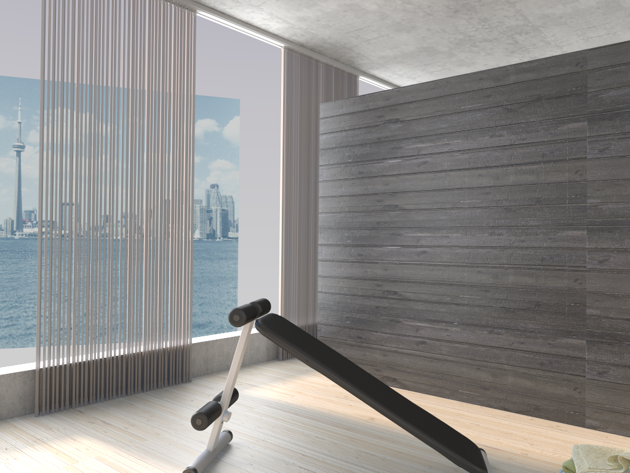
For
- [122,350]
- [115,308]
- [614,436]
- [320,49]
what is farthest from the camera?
[320,49]

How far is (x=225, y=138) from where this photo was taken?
33.4 meters

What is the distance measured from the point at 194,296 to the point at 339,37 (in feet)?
97.0

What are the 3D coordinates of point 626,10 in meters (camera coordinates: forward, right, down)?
(4.02, 2.30, -1.67)

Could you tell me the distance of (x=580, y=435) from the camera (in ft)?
9.72

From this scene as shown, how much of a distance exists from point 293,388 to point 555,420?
1680 mm

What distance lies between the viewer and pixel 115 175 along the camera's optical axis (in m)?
31.3

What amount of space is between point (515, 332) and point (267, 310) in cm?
162

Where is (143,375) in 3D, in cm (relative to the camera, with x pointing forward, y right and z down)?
(371, -117, 95)

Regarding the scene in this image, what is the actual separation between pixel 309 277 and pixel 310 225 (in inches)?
18.7

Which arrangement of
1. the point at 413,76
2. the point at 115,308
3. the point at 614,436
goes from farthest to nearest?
the point at 413,76, the point at 115,308, the point at 614,436

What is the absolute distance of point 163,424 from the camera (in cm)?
307

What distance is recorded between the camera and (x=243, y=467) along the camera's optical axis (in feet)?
8.17

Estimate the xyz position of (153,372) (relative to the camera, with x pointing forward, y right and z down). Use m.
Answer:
(3.81, -1.13, 0.95)

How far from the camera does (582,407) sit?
3.09 m

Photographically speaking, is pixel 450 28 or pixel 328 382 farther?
pixel 450 28

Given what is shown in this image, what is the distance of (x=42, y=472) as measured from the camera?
95.0 inches

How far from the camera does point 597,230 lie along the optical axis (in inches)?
120

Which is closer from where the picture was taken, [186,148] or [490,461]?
[490,461]

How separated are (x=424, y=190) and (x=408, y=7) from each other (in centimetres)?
139

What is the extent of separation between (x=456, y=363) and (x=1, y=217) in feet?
103

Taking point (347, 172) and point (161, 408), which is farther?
point (347, 172)

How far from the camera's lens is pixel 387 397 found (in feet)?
7.82
